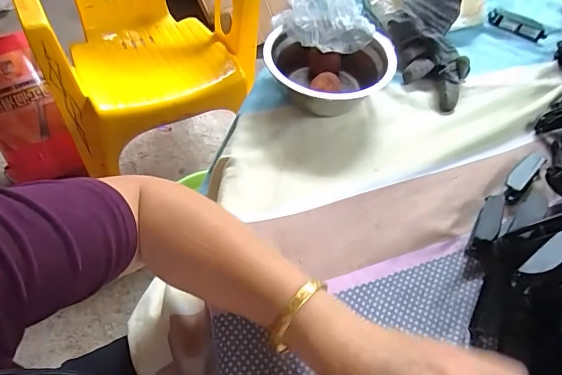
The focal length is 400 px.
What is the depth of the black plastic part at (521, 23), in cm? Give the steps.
Endpoints: (487, 14), (547, 36)
Actual size ≈ 8.4 cm
Size in pixels = √((547 − 487)² + (36 − 14)²) = 64 px
Distance from the camera = focal length × actual size / size in pixels = 400 × 8.4 / 64 = 52.5 cm
